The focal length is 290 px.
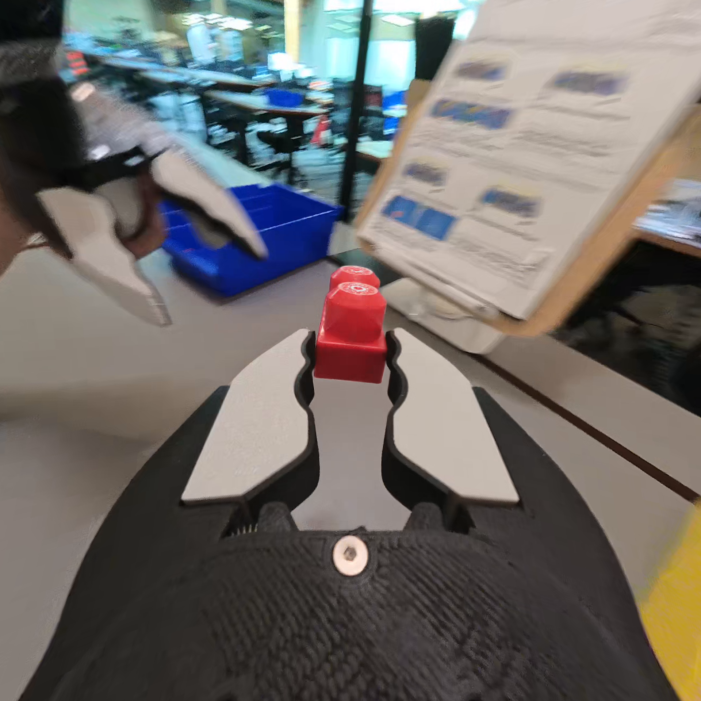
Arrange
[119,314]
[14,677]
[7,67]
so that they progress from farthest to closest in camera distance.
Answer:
[119,314] > [14,677] > [7,67]

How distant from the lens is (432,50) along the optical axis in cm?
146.1

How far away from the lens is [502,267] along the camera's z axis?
1.214 feet

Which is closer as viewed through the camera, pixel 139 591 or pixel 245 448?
pixel 139 591

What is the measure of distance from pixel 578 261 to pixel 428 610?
1.308 ft

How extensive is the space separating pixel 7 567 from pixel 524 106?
0.667 metres

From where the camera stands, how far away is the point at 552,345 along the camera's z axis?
510mm

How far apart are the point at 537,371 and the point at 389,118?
4742mm

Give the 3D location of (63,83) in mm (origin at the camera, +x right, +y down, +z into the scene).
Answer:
(-174, -162, 178)

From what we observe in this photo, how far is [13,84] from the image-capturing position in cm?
16.2

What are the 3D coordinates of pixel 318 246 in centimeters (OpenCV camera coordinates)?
(-6.7, -21.6, 61.1)

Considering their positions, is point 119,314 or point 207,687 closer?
point 207,687

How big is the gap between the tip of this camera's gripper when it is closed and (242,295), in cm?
42.2

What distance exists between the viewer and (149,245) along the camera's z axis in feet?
0.791

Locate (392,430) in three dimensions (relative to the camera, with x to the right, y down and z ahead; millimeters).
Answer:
(11, 21, 78)

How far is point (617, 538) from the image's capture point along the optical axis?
11.26 inches

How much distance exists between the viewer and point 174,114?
14.958 feet

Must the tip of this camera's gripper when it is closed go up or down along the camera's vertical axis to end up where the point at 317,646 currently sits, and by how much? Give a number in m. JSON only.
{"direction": "down", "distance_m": 0.048}

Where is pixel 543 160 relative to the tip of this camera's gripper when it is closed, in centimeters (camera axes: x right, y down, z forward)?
(22.6, -21.6, 20.1)

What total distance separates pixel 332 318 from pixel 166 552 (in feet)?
0.308

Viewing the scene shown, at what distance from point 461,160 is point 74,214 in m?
0.426

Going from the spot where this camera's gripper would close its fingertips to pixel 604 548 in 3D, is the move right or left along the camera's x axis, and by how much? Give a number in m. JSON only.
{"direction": "right", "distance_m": 0.047}

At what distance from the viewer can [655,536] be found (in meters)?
0.292

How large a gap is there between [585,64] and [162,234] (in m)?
0.477

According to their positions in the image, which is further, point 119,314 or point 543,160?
point 119,314

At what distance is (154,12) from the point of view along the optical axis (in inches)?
177.44

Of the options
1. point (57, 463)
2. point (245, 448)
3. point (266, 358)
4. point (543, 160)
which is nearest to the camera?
point (245, 448)
